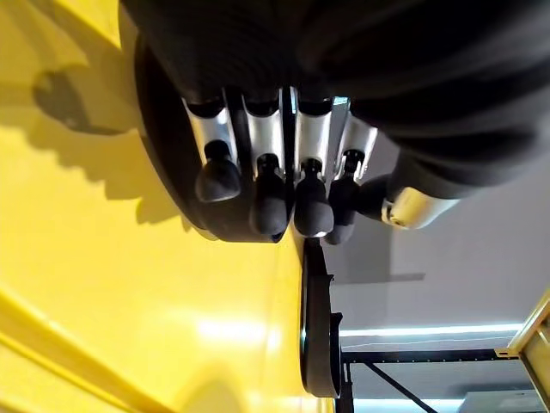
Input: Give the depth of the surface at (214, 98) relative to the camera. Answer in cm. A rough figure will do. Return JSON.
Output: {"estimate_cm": 8}
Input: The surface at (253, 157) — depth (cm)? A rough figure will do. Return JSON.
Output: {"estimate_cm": 11}
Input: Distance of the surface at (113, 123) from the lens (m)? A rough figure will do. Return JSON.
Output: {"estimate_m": 0.10}
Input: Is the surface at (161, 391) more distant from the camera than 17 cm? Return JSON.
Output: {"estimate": false}
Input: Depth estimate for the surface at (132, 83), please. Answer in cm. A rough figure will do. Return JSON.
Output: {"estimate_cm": 12}
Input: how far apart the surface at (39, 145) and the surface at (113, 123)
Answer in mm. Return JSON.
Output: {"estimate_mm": 32}
